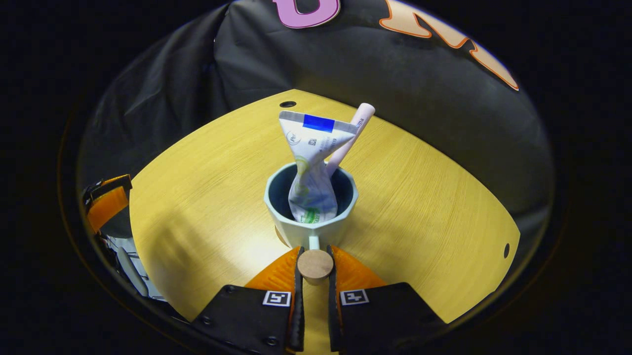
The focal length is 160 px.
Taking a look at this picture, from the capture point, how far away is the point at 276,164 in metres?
0.295

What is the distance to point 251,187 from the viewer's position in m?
0.262

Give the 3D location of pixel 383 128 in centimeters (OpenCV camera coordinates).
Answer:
(18.2, -16.3, 38.3)

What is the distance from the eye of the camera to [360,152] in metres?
0.316

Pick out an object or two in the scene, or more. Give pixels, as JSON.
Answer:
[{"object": "cup", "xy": [308, 231]}, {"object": "toothbrush", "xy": [340, 155]}, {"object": "toothpaste", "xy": [311, 167]}]

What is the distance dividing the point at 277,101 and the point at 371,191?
492 millimetres

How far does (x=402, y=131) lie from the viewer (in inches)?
14.98

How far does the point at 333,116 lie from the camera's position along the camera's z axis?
0.417 metres

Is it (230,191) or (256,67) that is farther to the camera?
(256,67)

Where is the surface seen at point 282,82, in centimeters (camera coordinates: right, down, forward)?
(-14.4, -47.1, 53.0)

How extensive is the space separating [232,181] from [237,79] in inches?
28.48

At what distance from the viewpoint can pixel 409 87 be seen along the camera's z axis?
273mm

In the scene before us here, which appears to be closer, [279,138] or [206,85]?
[279,138]

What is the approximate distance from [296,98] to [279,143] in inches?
11.82

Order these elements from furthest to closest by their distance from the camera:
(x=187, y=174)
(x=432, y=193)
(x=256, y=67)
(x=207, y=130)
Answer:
(x=256, y=67) → (x=207, y=130) → (x=187, y=174) → (x=432, y=193)

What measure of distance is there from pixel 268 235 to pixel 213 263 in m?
0.107

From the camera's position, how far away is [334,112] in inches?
16.91

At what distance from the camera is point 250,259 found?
181mm
